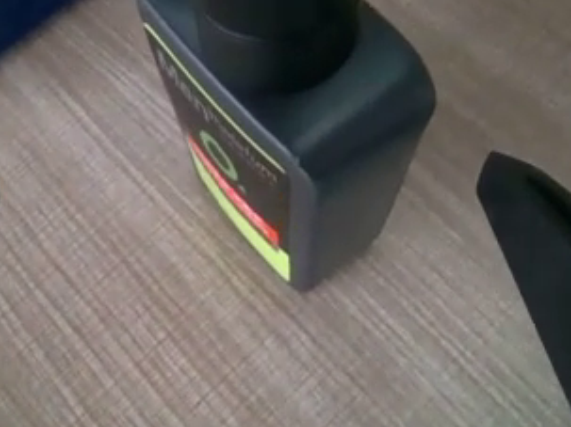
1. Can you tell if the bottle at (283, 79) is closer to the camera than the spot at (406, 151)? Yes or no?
yes
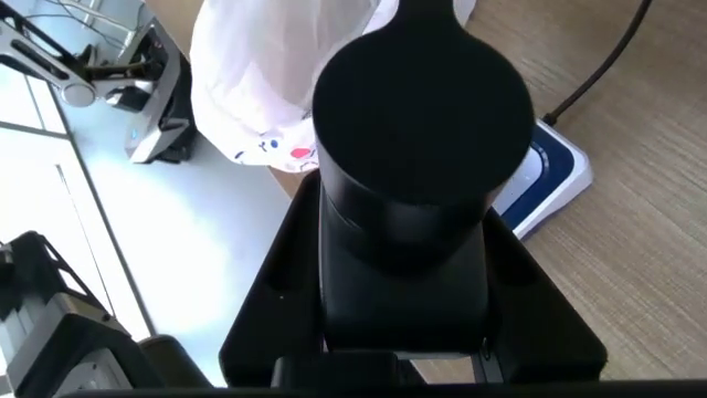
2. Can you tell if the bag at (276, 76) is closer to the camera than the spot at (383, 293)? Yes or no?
no
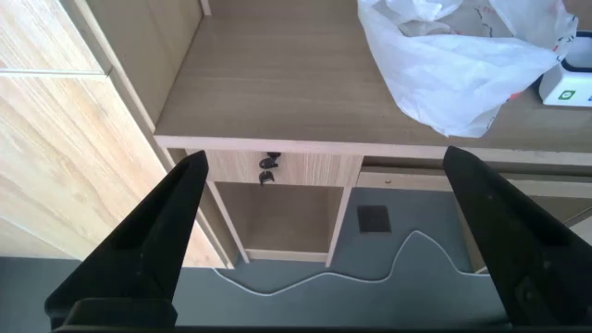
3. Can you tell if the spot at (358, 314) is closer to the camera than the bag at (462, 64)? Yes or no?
no
